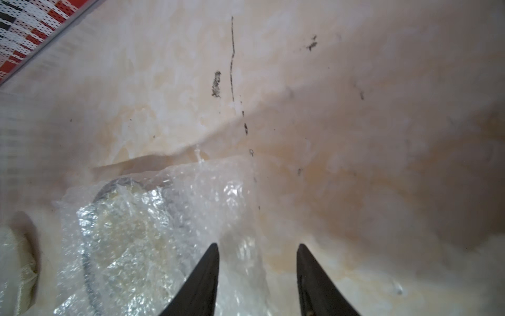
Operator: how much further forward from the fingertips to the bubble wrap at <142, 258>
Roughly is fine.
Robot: roughly 0.05 metres
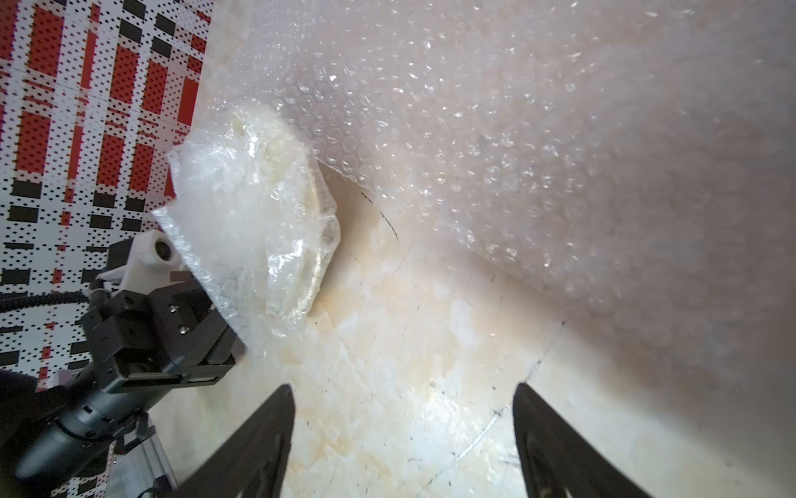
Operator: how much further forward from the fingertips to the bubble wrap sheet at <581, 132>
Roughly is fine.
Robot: roughly 0.07 metres
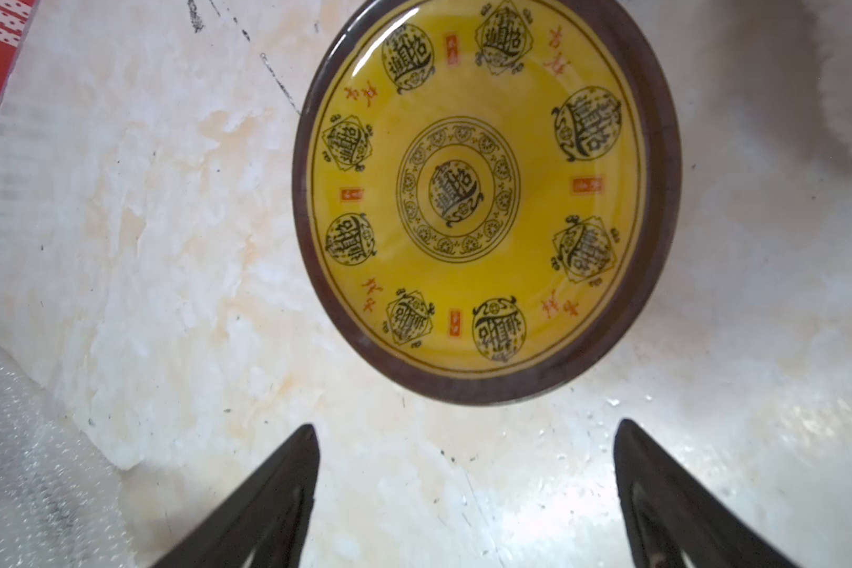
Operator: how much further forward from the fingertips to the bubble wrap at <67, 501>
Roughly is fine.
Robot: roughly 0.11 metres
